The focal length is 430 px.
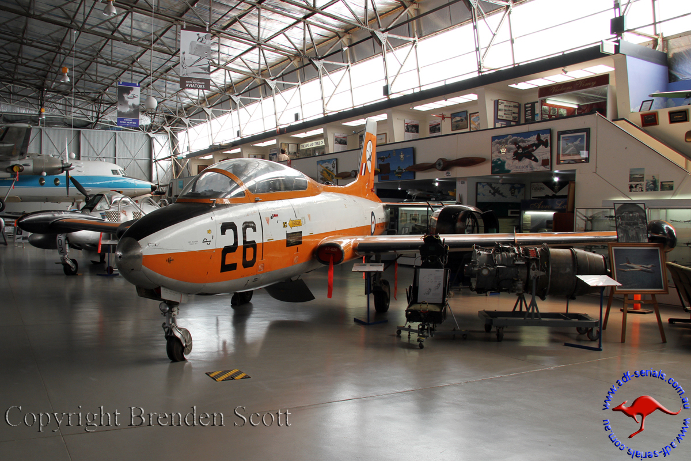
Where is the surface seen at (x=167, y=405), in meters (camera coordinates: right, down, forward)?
(-1.57, 1.55, 3.78)

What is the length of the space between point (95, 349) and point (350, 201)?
15.9 ft

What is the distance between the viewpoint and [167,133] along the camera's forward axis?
4125 centimetres

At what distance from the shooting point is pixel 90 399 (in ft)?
12.7

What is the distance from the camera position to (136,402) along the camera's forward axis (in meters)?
3.84

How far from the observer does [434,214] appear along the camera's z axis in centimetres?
923

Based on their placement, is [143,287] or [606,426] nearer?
[606,426]

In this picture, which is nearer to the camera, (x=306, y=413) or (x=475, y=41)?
(x=306, y=413)

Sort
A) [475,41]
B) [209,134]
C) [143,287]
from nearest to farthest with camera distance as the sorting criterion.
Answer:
1. [143,287]
2. [475,41]
3. [209,134]

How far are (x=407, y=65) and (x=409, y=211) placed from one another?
625 centimetres

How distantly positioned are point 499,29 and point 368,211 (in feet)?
29.8

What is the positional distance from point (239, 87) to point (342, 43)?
11715 mm

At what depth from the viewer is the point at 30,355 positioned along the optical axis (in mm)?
5137

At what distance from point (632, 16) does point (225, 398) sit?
13.6 m

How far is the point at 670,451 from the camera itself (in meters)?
3.12

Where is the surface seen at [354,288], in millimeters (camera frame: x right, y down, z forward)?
(229, 1502, 10977)

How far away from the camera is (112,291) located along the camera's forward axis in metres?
10.1

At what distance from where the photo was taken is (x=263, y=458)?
291cm

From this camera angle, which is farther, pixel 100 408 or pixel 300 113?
pixel 300 113

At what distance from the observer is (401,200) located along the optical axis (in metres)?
14.1

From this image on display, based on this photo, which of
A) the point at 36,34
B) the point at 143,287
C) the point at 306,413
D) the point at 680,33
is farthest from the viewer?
the point at 36,34

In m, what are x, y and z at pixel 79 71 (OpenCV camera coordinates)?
(-17.54, -10.47, 28.19)

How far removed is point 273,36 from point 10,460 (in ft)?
68.2
